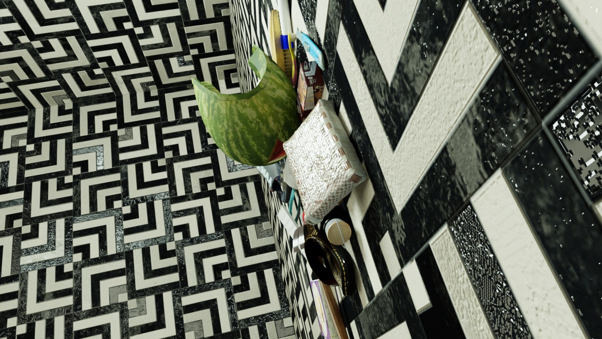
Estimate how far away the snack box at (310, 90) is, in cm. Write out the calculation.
Edge pixels: (302, 62), (304, 118)
Actual size parallel to the image plane: about 10.9 cm
Size in the image = sqrt((304 - 302)^2 + (118 - 62)^2) = 56 px
Focal length: about 430 px
Depth = focal length * actual size / size in the image = 430 * 10.9 / 56 = 83.7 cm
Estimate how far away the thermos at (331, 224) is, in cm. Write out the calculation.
Edge pixels: (321, 237), (348, 213)
Actual size parallel to the image plane: about 6.9 cm
Size in the image = sqrt((348 - 321)^2 + (237 - 213)^2) = 36 px
Depth = focal length * actual size / size in the image = 430 * 6.9 / 36 = 82.4 cm
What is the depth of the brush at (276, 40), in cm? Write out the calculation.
Edge pixels: (273, 9), (290, 79)
Actual size parallel to the image plane: about 17.0 cm
Size in the image = sqrt((290 - 273)^2 + (79 - 9)^2) = 72 px
Depth = focal length * actual size / size in the image = 430 * 17.0 / 72 = 101.5 cm
